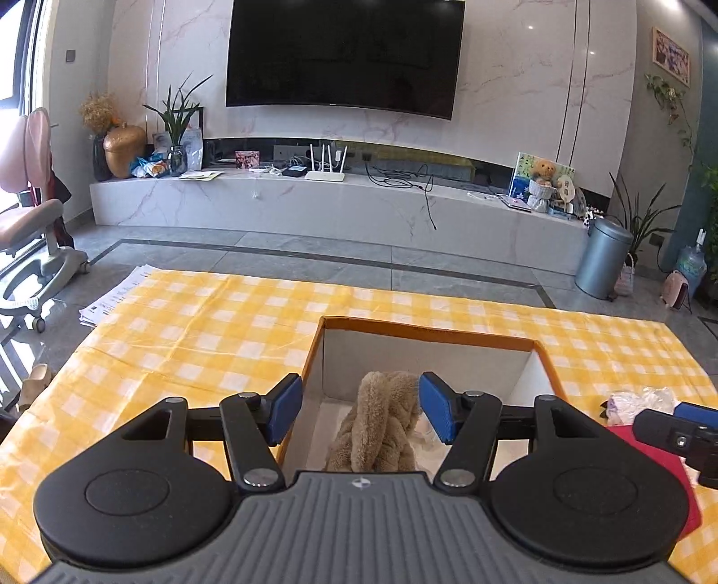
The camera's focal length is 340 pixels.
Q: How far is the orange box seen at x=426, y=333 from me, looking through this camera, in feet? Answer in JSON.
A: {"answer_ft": 0.9}
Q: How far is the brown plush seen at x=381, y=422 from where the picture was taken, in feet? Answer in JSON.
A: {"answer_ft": 0.6}
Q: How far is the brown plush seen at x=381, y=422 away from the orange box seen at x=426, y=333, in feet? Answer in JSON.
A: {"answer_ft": 0.4}
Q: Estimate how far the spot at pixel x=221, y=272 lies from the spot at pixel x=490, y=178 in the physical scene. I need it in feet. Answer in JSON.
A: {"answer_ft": 4.7}
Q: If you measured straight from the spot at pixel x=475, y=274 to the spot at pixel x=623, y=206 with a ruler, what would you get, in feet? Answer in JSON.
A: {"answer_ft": 3.9}
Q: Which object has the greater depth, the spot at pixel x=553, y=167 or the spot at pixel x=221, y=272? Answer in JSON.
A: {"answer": "spot at pixel x=553, y=167"}
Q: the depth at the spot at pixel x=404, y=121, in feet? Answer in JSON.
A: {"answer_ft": 5.0}
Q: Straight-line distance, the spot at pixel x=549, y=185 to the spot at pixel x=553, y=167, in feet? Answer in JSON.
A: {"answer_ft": 0.4}
